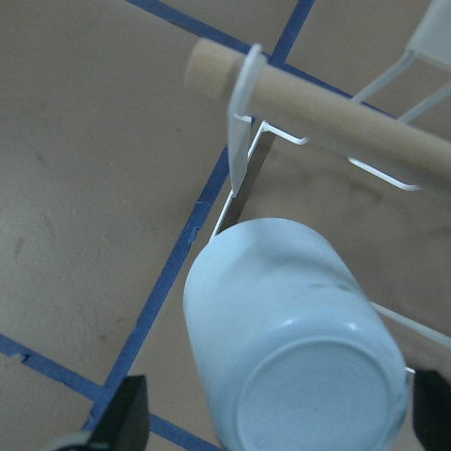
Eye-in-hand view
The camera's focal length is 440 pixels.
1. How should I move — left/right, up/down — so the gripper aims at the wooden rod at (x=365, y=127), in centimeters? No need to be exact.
Slide 2 centimetres right and 9 centimetres up.
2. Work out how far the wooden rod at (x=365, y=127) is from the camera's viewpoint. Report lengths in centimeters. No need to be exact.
It's about 11 centimetres away.
